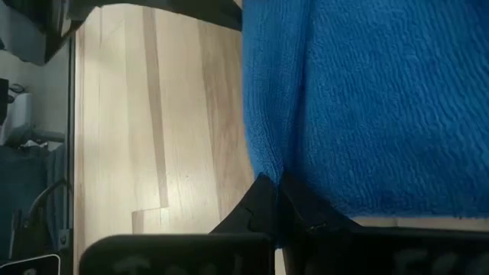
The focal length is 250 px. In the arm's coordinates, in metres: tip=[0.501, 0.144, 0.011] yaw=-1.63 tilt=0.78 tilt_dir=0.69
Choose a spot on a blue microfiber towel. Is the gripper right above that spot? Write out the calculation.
Blue microfiber towel: pixel (365, 69)
Going straight down, the gripper lands at: (286, 181)
Error right in the picture: about 0.041 m
Error up in the picture: about 0.046 m
Picture right, in the arm's axes = (cos(yaw), sin(yaw)) = (cos(-1.63), sin(-1.63)) = (-0.059, -0.998)
Picture up, in the arm's axes = (-sin(yaw), cos(yaw)) = (0.998, -0.059)
Move = error right * picture right + error up * picture up = 0.041 * (-0.059, -0.998) + 0.046 * (0.998, -0.059) = (0.043, -0.044) m
Target = tip + move = (0.501, 0.144) + (0.043, -0.044) = (0.544, 0.100) m
Length of the move = sqrt(0.043^2 + (-0.044)^2) = 0.062 m
Lined up (within 0.02 m)? 0.062 >= 0.02, so no
